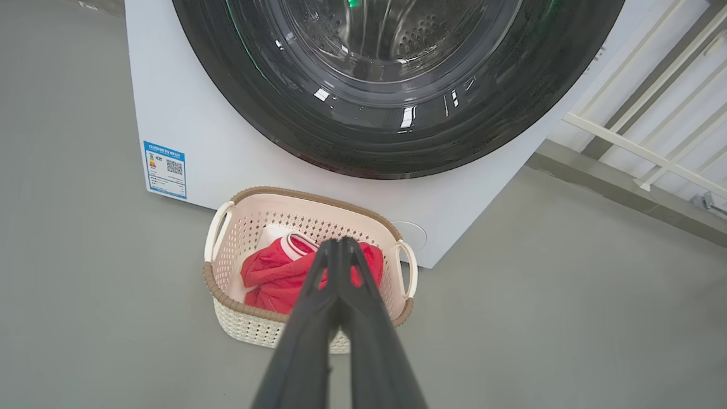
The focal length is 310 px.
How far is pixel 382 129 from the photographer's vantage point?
403 millimetres

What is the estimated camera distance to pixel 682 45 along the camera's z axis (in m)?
1.101

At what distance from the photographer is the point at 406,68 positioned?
0.387m

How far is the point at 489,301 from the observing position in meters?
0.656

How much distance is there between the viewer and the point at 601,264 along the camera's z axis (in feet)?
3.057

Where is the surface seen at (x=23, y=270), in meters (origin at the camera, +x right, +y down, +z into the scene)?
(-0.461, 0.090, 0.377)

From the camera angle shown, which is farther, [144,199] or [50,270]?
[144,199]

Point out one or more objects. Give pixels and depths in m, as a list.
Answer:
- white railing [659, 156]: 1.373 m
- basket [242, 313]: 0.338 m

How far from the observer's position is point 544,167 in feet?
4.276

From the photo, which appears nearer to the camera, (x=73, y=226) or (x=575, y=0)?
(x=575, y=0)

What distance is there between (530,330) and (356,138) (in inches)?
21.16

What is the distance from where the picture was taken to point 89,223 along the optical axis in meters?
0.458

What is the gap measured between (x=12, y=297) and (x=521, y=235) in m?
1.035

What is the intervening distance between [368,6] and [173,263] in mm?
461

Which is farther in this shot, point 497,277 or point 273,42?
point 497,277

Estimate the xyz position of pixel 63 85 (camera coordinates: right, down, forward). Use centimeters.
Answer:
(-67.3, -26.8, 62.1)

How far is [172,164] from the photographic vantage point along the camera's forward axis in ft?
1.577

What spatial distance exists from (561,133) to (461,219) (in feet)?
3.973
